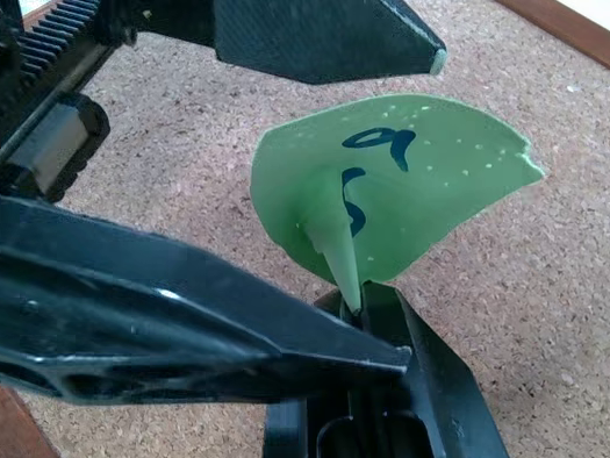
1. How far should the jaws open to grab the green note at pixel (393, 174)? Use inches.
Around 1.9 inches.
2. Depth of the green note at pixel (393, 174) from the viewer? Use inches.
Around 3.9 inches.
